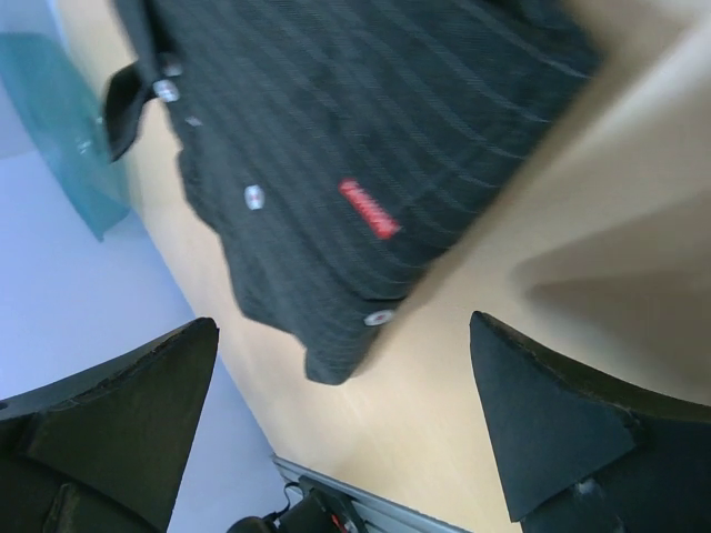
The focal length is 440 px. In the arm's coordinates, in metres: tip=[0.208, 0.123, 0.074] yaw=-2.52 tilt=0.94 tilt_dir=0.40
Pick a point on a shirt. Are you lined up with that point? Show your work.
Shirt: at (367, 133)
Going straight down, the gripper lands at: (414, 286)
Error right in the image ≈ -0.015 m
Error up in the image ≈ 0.056 m
Image right, in the arm's axes = (cos(yaw), sin(yaw)) = (cos(-2.52), sin(-2.52)) = (-0.813, -0.582)
Image up, in the arm's axes = (-sin(yaw), cos(yaw)) = (0.582, -0.813)
Move = error right × image right + error up × image up = -0.015 × (-0.813, -0.582) + 0.056 × (0.582, -0.813) = (0.045, -0.037) m
New position = tip + move = (0.208, 0.123) + (0.045, -0.037) = (0.253, 0.086) m
Distance to move = √(0.045² + (-0.037)²) = 0.058 m
Lined up (within 0.02 m)? 0.058 ≥ 0.02, so no
